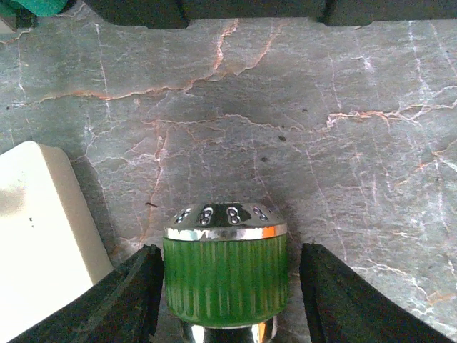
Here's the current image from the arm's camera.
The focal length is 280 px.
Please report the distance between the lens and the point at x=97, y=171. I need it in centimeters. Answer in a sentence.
I'd say 11.7 centimeters.
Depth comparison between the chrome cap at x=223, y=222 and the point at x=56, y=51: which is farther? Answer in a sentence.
The point at x=56, y=51 is deeper.
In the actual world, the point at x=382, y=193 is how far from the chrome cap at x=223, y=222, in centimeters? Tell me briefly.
About 6.2 centimeters apart.
